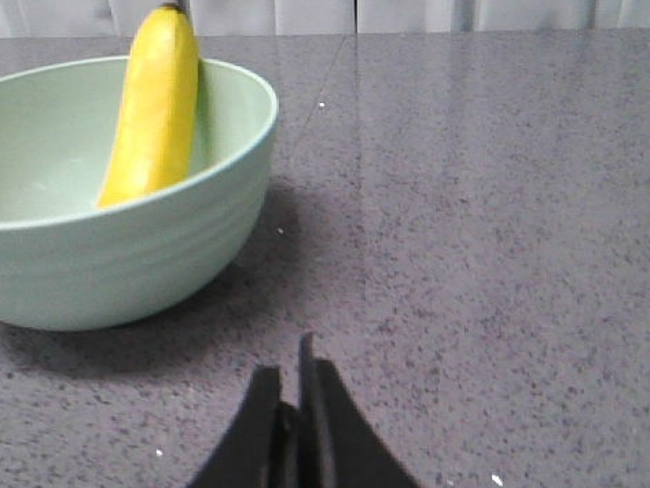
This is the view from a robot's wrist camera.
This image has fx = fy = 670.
Prompt: Looking from the camera, how much further away is the surface at (379, 397) than the surface at (252, 480)? A rough figure will do. Don't use digits.
Response: Nine inches

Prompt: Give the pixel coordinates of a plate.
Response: Not in view

Prompt: Depth estimate for the bowl located at (81, 228), please. A rough figure will do. Don't use digits.
Response: Ten inches

Prompt: Let me check the distance from the surface at (191, 201) to the surface at (117, 113). A rough figure will do. Don't use digits.
Response: Seven inches

